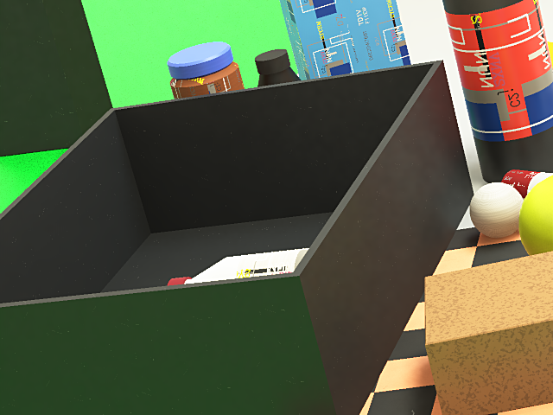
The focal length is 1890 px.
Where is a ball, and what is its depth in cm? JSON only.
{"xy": [496, 209], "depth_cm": 143.7}
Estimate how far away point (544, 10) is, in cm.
200.7
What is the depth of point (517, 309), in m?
1.20
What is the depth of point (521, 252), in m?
1.43
